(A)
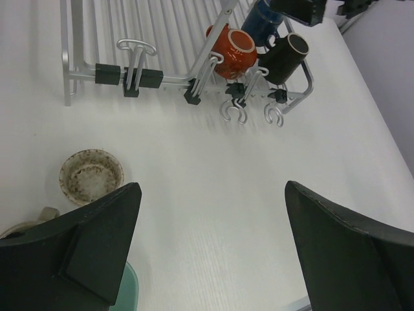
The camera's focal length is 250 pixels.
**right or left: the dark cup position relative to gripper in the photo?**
Right.

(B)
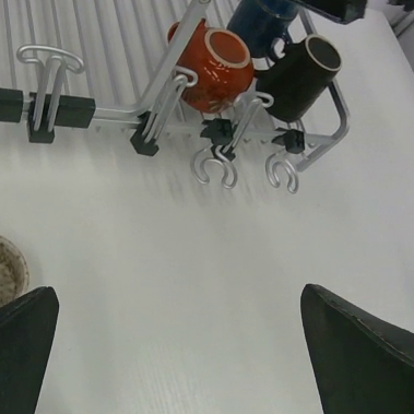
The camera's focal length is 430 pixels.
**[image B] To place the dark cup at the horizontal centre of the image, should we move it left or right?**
Left.

